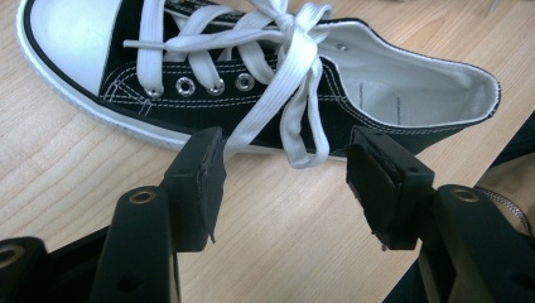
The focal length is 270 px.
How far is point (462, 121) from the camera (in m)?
0.141
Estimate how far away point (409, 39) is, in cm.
22.5
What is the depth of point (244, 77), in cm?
13.8
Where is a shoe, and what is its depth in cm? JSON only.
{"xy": [176, 67], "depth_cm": 13.8}
